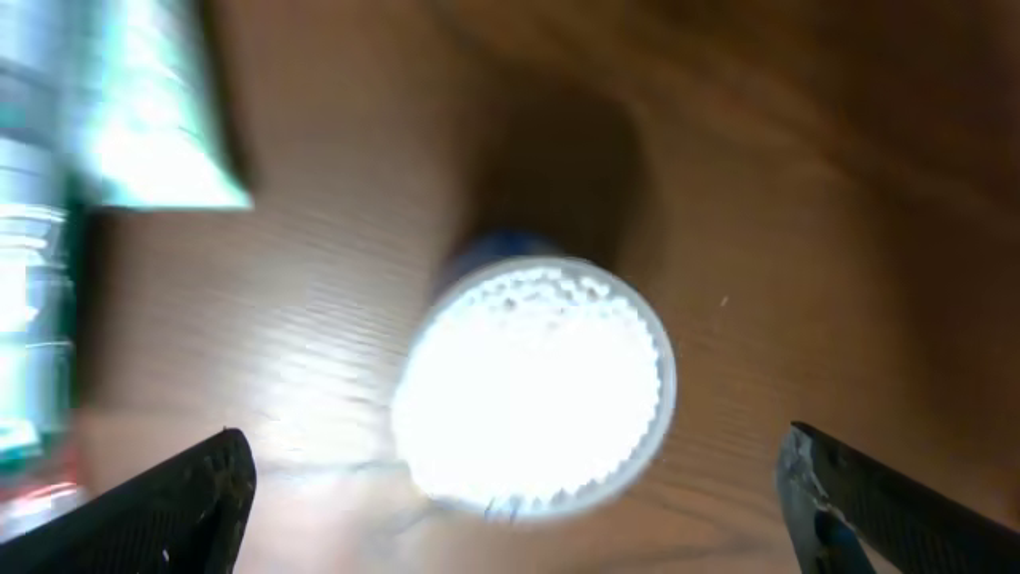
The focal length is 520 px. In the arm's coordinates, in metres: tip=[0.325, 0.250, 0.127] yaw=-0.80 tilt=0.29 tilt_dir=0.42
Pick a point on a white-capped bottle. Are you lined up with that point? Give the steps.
White-capped bottle: at (534, 391)
Going straight down, the gripper lands at: (487, 377)
Gap right in the picture ≈ 0.014 m
Gap up in the picture ≈ -0.005 m
Picture right, in the arm's axes = (cos(yaw), sin(yaw)) = (cos(-0.80), sin(-0.80)) = (0.697, -0.717)
Picture up, in the arm's axes = (-sin(yaw), cos(yaw)) = (0.717, 0.697)
Move = gap right × picture right + gap up × picture up = 0.014 × (0.697, -0.717) + (-0.005) × (0.717, 0.697) = (0.006, -0.014) m
Target = tip + move = (0.325, 0.250) + (0.006, -0.014) = (0.331, 0.236) m
Distance to move = √(0.006² + (-0.014)²) = 0.015 m
Lined up (within 0.02 m)? 0.015 < 0.02, so yes
